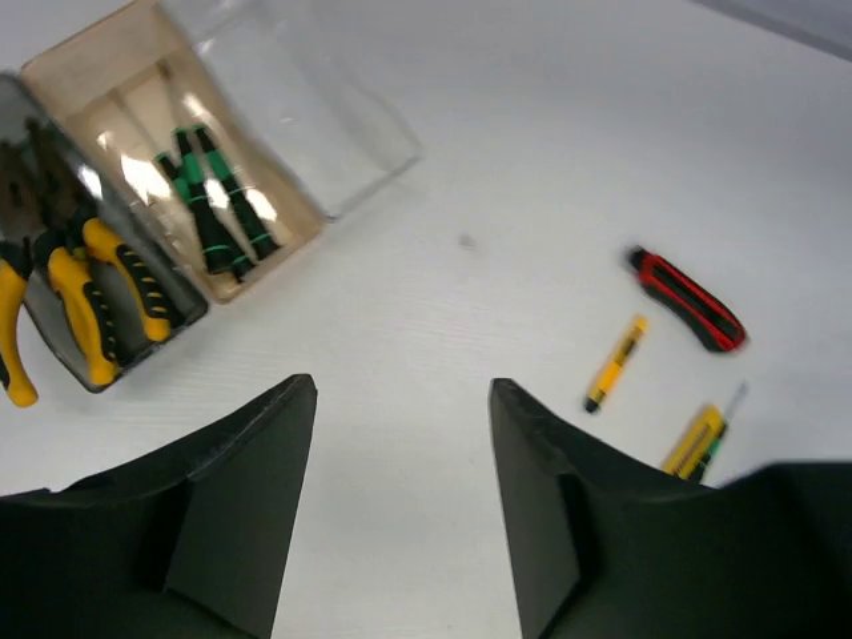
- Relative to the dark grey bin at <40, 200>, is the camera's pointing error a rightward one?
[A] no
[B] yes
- [B]
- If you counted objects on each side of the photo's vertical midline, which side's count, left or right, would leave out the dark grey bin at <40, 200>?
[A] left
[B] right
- [B]
